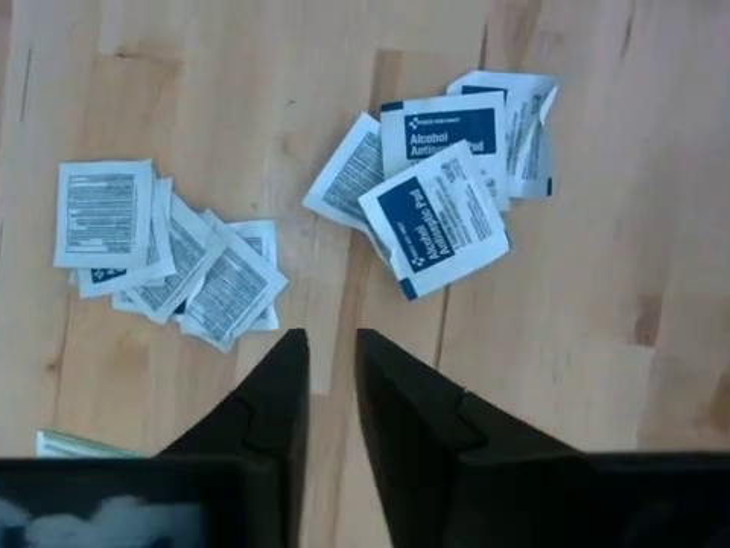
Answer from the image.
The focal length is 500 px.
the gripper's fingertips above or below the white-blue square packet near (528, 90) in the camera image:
Below.
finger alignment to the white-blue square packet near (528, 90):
Right by 8.7 cm and up by 5.5 cm.
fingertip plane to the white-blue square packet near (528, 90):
12.2 cm.
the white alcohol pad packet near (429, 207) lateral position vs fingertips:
Right by 4.6 cm.
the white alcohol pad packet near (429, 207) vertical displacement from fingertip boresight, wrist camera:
Up by 0.8 cm.
